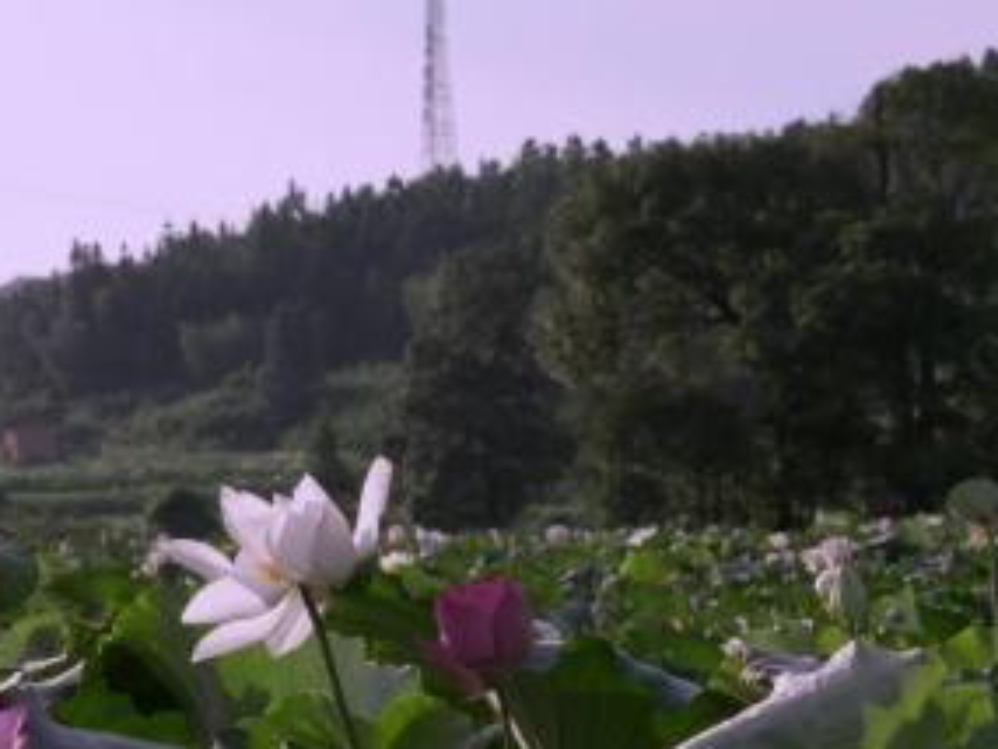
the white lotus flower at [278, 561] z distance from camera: 2.92 meters.
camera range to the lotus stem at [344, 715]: 2.74 meters.
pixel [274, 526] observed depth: 2.88 meters.
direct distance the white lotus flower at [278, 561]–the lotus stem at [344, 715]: 0.22 meters.
